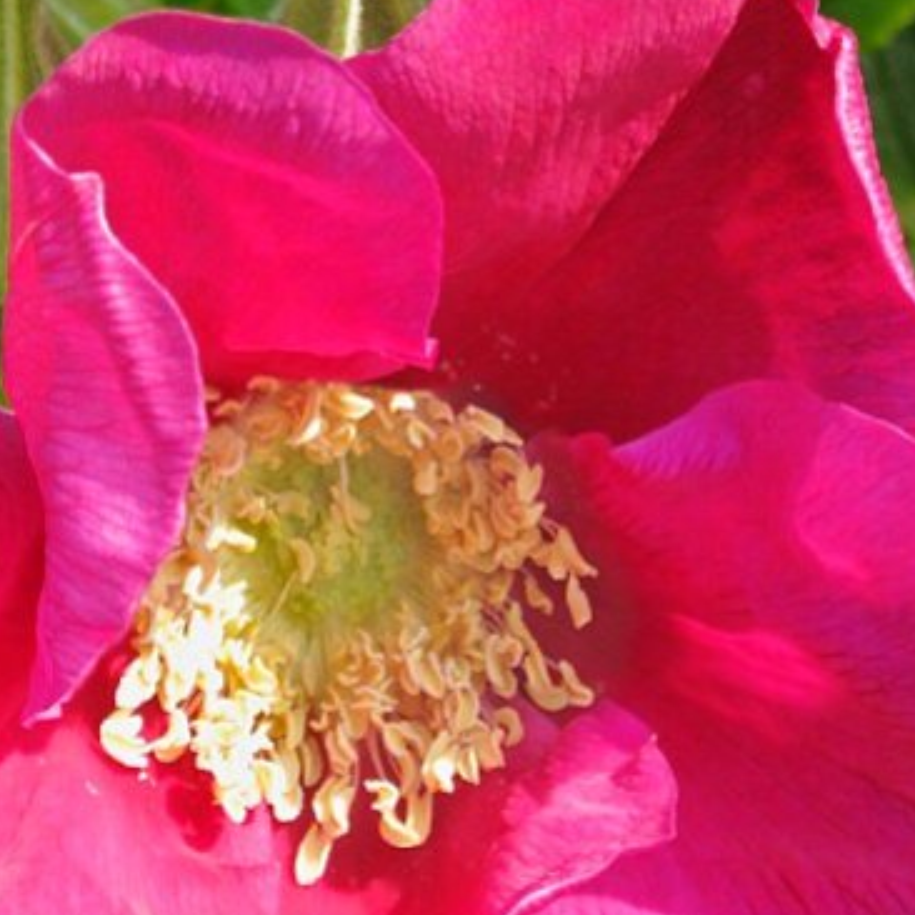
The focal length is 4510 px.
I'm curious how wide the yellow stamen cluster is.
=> approximately 2.4 centimetres
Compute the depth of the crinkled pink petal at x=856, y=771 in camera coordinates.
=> approximately 21.8 centimetres
